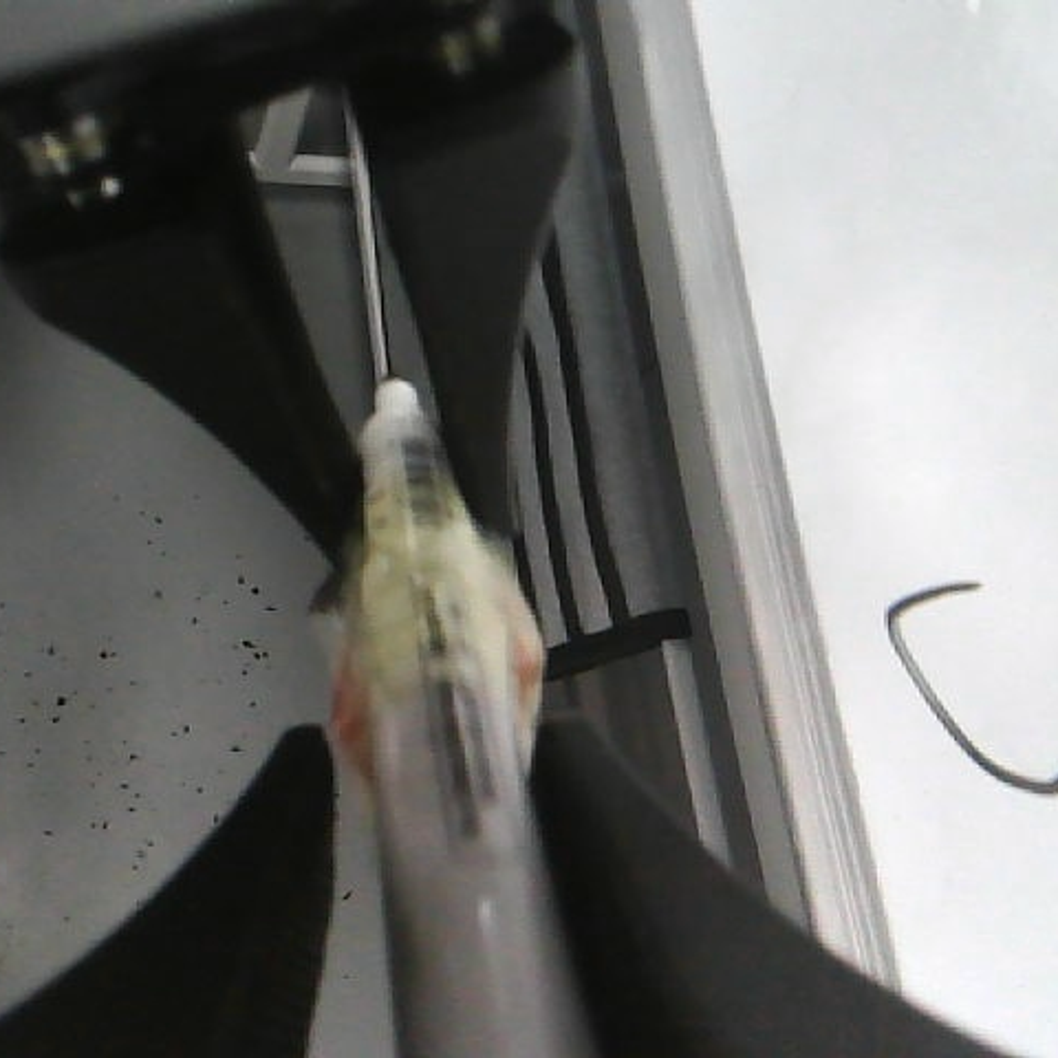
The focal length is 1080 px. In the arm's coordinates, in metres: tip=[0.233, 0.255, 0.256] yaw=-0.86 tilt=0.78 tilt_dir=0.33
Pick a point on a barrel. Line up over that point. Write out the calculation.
Barrel: pixel (430, 640)
Spot straight below the gripper: (445, 799)
Error right in the image: about -0.004 m
Error up in the image: about 0.015 m
Image right, in the arm's axes = (cos(yaw), sin(yaw)) = (cos(-0.86), sin(-0.86)) = (0.652, -0.758)
Image up, in the arm's axes = (-sin(yaw), cos(yaw)) = (0.758, 0.652)
Move = error right * image right + error up * image up = -0.004 * (0.652, -0.758) + 0.015 * (0.758, 0.652) = (0.009, 0.013) m
Target = tip + move = (0.233, 0.255) + (0.009, 0.013) = (0.242, 0.268) m
Length of the move = sqrt(0.009^2 + 0.013^2) = 0.016 m
Lined up before the move (within 0.02 m)? 0.016 < 0.02, so yes
